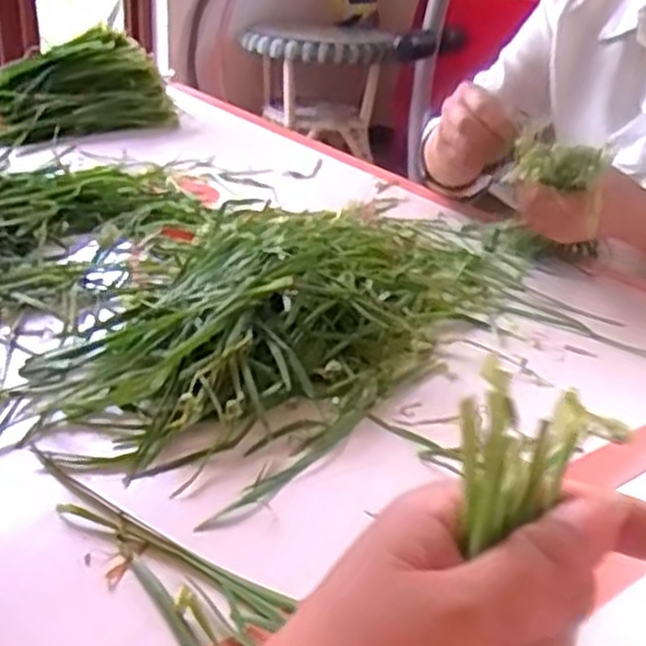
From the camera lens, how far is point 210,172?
1.064 metres

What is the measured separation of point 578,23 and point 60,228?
654 mm

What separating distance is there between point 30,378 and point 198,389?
0.462 feet

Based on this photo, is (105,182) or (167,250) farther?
(105,182)

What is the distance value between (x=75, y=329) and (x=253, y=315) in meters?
0.152

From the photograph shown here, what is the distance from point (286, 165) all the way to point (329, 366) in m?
0.577

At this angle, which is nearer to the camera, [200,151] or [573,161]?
[573,161]

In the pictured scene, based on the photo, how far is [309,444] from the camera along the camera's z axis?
1.787 ft

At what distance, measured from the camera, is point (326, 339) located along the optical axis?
62.8cm

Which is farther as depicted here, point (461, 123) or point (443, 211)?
point (443, 211)

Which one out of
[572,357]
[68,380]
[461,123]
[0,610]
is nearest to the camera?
[0,610]

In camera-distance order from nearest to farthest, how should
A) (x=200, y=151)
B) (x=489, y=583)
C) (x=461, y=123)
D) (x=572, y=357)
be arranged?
1. (x=489, y=583)
2. (x=572, y=357)
3. (x=461, y=123)
4. (x=200, y=151)

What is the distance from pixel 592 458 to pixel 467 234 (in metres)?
0.422

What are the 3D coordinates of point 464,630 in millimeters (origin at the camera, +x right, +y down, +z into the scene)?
(36, 79, 208)

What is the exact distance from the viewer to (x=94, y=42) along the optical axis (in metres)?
1.232

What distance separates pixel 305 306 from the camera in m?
0.633

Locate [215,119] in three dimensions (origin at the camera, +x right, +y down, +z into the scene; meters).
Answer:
(-0.166, -0.312, 1.258)

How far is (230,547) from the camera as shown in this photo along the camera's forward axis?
0.462m

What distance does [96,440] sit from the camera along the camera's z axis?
1.771ft

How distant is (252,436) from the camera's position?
537mm

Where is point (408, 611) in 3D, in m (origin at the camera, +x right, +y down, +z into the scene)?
(0.022, 0.076, 0.211)

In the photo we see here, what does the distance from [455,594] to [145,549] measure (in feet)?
0.893

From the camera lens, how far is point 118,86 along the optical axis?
1.236 meters
